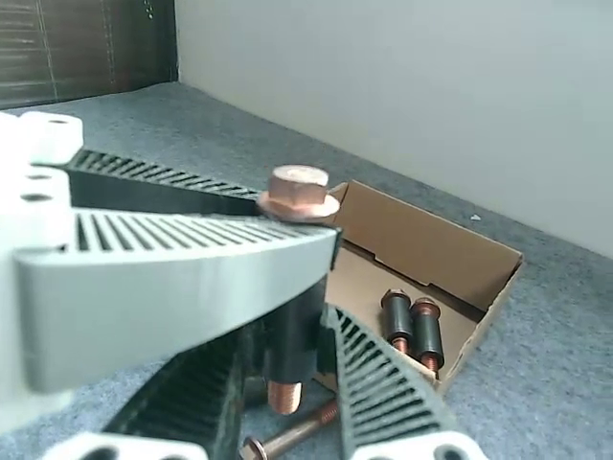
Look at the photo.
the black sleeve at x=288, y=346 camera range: 11.5 centimeters
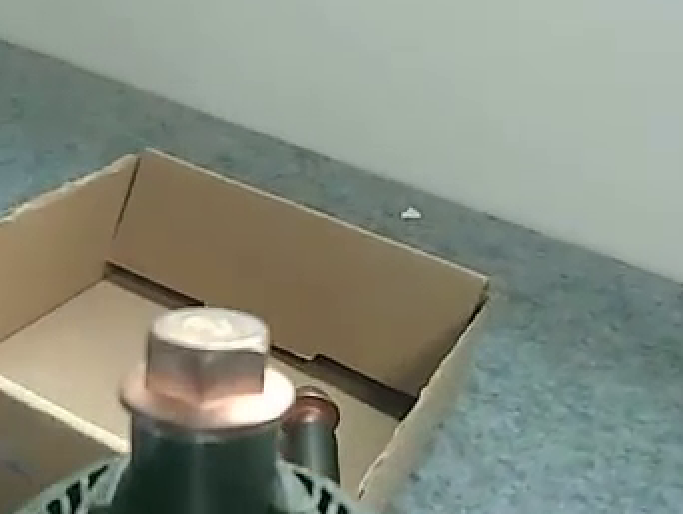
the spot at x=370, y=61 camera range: 48.2 centimeters
